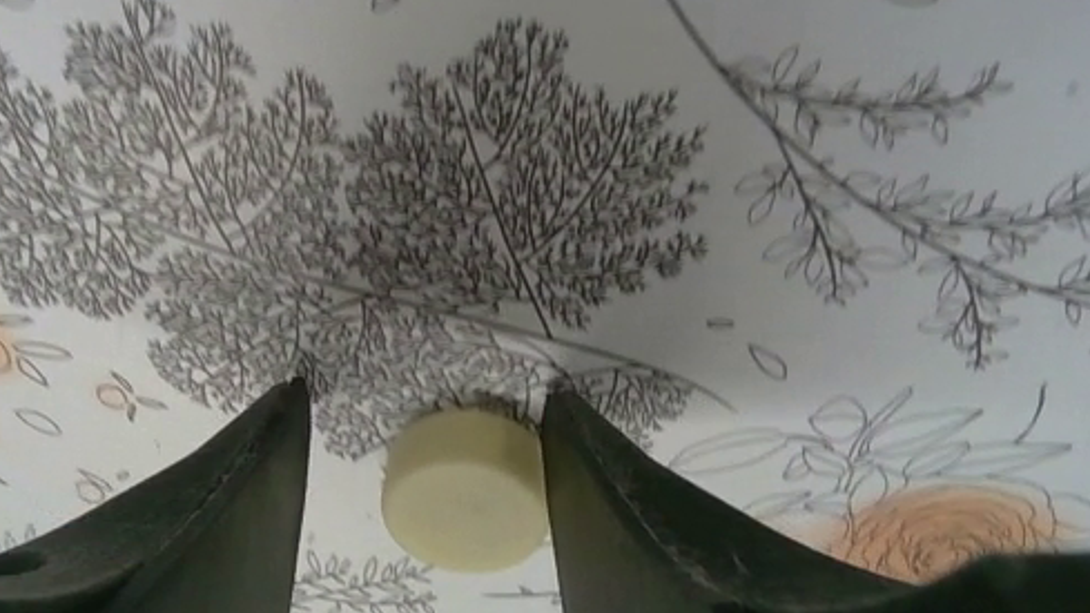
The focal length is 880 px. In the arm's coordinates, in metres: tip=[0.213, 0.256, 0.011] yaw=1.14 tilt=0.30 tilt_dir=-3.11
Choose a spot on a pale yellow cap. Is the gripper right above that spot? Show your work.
Pale yellow cap: pixel (466, 487)
Where the gripper would land: (426, 398)
Offset right in the picture ≈ 0.008 m
Offset up in the picture ≈ -0.011 m
Picture right, in the arm's axes = (cos(yaw), sin(yaw)) = (cos(1.14), sin(1.14)) = (0.418, 0.909)
Picture up, in the arm's axes = (-sin(yaw), cos(yaw)) = (-0.909, 0.418)
Move = offset right × picture right + offset up × picture up = 0.008 × (0.418, 0.909) + (-0.011) × (-0.909, 0.418) = (0.013, 0.003) m
Goal = tip + move = (0.213, 0.256) + (0.013, 0.003) = (0.226, 0.259) m
Distance to move = √(0.013² + 0.003²) = 0.013 m
Lined up (within 0.02 m)? 0.013 < 0.02, so yes
